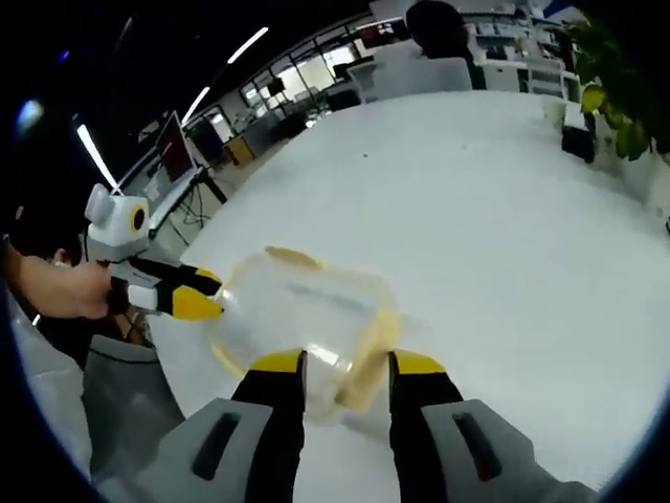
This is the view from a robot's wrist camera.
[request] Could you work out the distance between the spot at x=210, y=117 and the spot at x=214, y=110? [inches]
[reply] Straight line: 8.8 inches.
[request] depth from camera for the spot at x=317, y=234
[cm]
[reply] The camera is 32.6 centimetres from the spot at x=317, y=234.
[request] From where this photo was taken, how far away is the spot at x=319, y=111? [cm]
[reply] Estimated at 431.3 centimetres.
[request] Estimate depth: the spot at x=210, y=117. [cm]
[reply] Roughly 420.6 centimetres.
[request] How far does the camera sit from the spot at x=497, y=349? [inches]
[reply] Estimated at 5.4 inches.
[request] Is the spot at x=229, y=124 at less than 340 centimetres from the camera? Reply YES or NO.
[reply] NO
